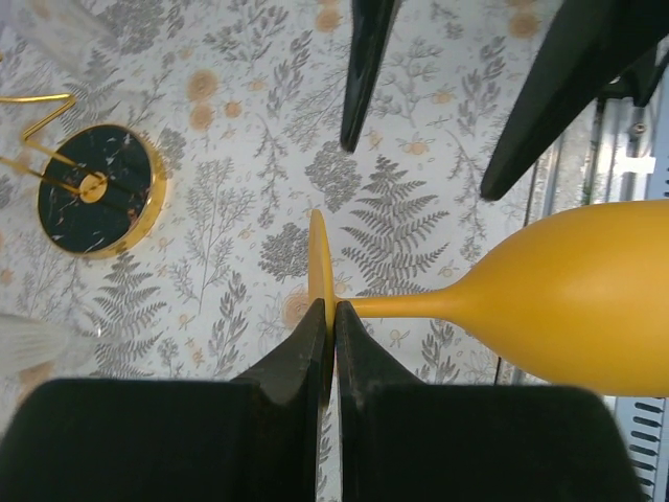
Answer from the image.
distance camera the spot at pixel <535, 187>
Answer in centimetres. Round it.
36
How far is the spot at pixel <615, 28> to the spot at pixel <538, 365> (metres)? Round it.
0.11
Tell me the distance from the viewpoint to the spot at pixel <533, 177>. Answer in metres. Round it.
0.37
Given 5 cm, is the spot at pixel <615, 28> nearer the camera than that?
no
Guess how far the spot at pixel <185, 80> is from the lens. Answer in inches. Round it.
19
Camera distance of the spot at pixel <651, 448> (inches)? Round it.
12
